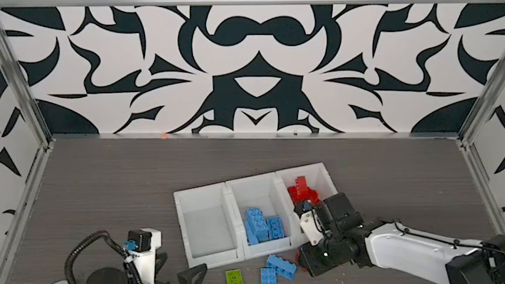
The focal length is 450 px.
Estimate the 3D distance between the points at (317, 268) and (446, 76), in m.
0.653
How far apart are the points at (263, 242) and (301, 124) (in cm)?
43.9
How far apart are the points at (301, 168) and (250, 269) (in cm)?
26.7
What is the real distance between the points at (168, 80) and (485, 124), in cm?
86.4
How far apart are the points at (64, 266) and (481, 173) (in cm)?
112.5
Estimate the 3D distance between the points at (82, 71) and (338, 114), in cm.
68.2
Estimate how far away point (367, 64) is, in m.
1.128
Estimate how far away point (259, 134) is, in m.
1.287
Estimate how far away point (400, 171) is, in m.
1.231
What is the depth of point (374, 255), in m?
0.695
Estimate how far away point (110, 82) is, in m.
1.153
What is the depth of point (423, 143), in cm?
125.4
